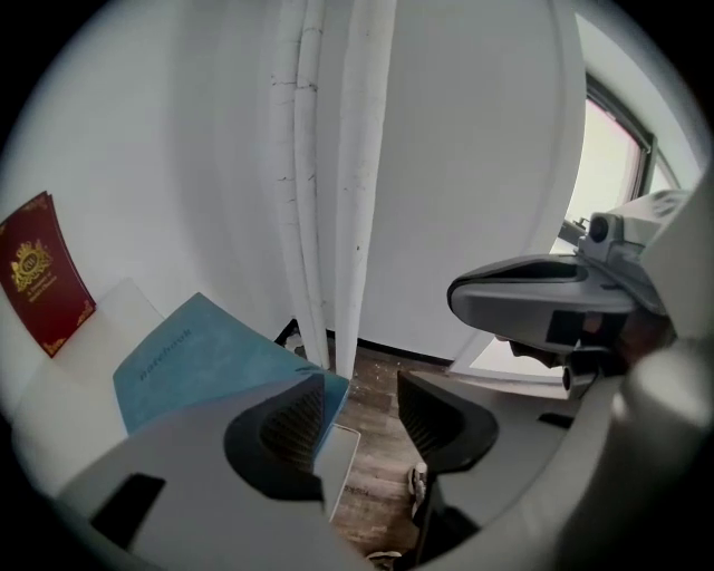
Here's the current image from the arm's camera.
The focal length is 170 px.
What's the additional depth of the spot at pixel (269, 327) compared with the spot at pixel (345, 408)?
=> 124 millimeters
Depth to the spot at pixel (350, 233), please.
=> 352 millimeters
What's the range from the camera to the spot at pixel (331, 177)?
=> 325 millimeters
From the viewpoint of this shot, is the spot at pixel (359, 136) under 200 millimeters away? Answer yes or no.
=> no
Camera distance of the spot at pixel (398, 344)?
=> 838 millimeters
